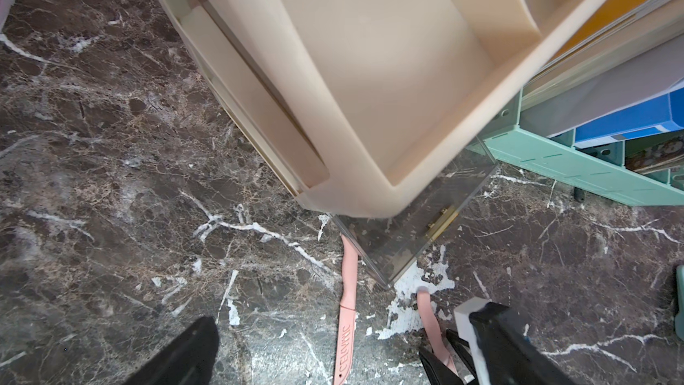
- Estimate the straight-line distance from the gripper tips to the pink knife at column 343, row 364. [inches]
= 11
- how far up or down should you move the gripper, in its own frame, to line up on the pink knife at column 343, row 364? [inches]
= 9 down
